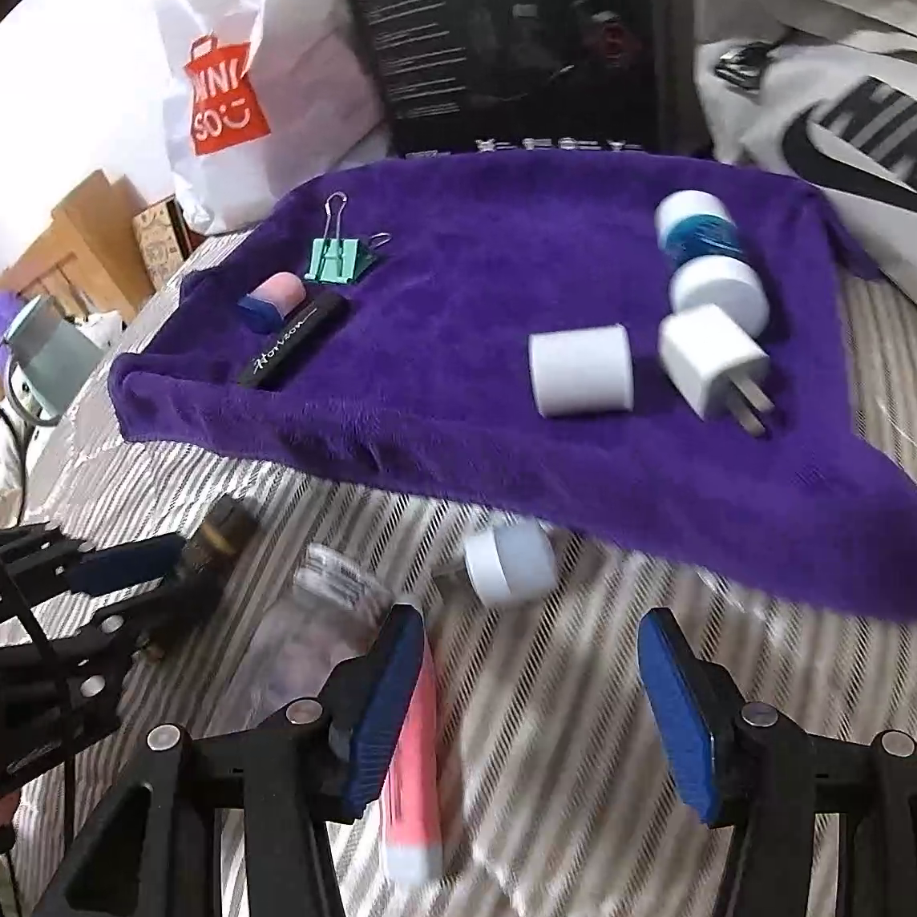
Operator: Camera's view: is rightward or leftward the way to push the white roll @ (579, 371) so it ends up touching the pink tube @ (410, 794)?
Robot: leftward
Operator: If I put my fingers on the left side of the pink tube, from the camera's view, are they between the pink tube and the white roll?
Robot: no
